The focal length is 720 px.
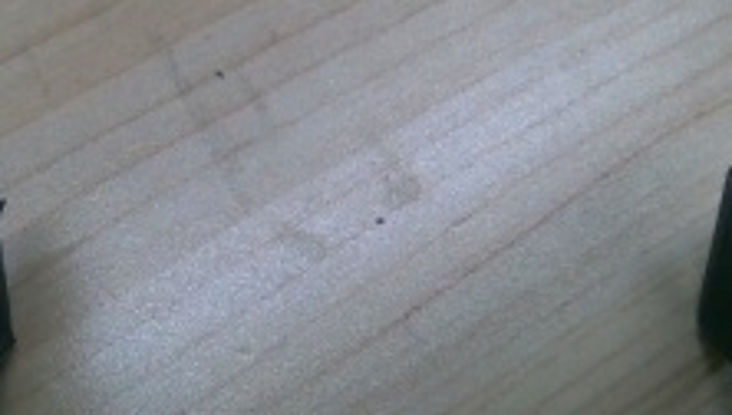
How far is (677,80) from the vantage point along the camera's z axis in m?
0.117

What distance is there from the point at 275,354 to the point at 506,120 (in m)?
0.049

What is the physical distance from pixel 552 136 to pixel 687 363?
3.6cm

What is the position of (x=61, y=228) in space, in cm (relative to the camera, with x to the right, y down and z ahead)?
(-4.4, 0.3, 9.9)

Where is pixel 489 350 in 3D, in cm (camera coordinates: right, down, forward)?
(1.6, 1.9, 10.1)

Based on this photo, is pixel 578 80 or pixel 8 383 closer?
pixel 8 383

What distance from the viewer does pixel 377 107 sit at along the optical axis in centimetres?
11.0

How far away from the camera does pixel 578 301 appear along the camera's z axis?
104 mm

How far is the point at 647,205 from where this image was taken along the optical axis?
0.110m

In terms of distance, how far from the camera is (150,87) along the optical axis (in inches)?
4.20

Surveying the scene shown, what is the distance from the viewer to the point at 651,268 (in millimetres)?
107

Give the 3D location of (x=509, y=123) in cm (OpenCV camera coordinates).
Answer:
(2.1, -1.3, 11.1)

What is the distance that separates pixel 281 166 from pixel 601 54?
0.054 metres

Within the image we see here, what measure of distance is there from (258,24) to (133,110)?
0.024m

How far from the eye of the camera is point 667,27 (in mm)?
120

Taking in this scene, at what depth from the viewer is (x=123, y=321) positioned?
0.315 feet

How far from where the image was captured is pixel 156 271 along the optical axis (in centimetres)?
9.9

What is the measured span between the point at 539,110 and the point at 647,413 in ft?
0.146
